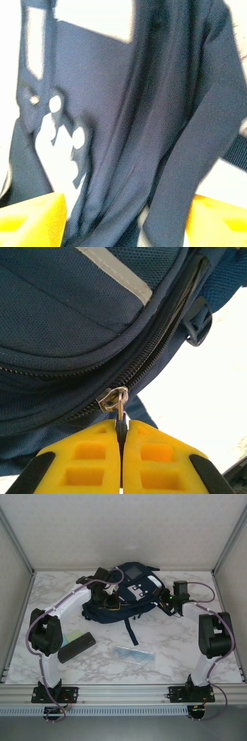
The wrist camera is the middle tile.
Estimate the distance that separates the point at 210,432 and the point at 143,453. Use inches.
13.0 in
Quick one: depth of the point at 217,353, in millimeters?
309 mm
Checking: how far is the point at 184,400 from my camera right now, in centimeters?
30.1 cm
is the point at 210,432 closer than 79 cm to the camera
yes
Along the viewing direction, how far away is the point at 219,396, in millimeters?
341 mm
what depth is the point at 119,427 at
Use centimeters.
8.2 cm
